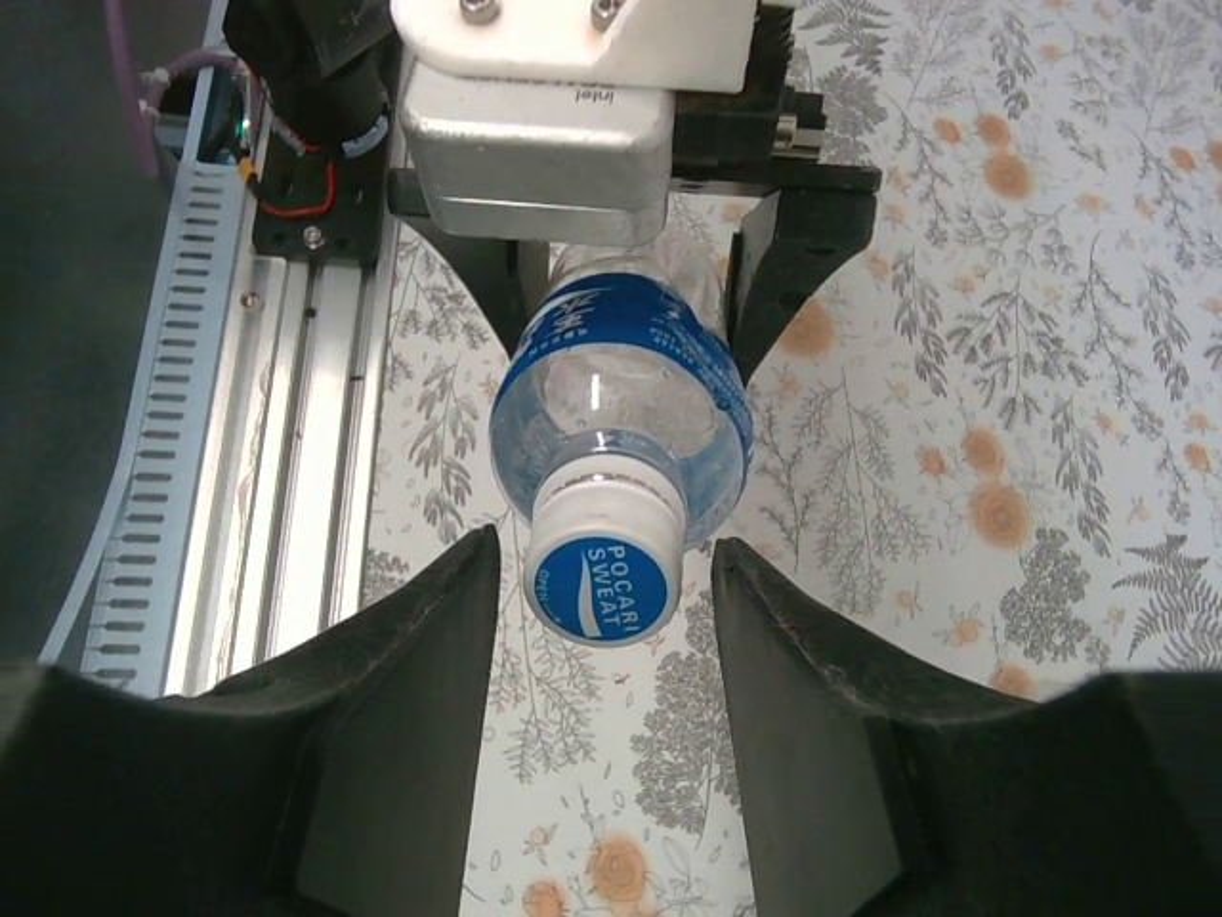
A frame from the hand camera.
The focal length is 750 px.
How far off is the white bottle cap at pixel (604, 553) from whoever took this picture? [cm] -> 13.3
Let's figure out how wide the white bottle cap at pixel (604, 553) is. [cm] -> 2.8
